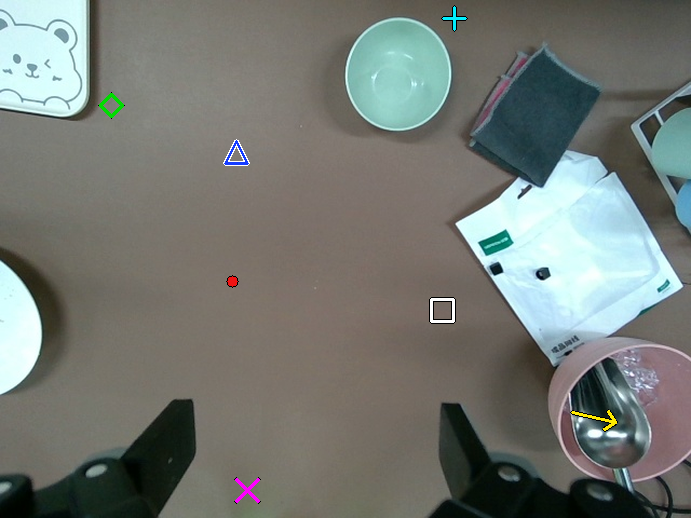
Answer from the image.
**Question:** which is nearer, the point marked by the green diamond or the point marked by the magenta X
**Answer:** the point marked by the green diamond

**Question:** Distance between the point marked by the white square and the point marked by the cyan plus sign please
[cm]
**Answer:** 37.3 cm

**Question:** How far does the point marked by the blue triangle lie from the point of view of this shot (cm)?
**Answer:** 53.3 cm

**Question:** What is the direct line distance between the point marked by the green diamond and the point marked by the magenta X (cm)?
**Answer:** 58.1 cm

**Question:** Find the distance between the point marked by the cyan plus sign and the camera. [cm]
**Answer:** 50.4 cm

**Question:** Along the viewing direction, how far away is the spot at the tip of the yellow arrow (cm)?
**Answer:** 54.5 cm

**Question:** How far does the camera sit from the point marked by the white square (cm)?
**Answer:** 58.5 cm

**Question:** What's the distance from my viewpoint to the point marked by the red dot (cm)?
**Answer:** 56.9 cm

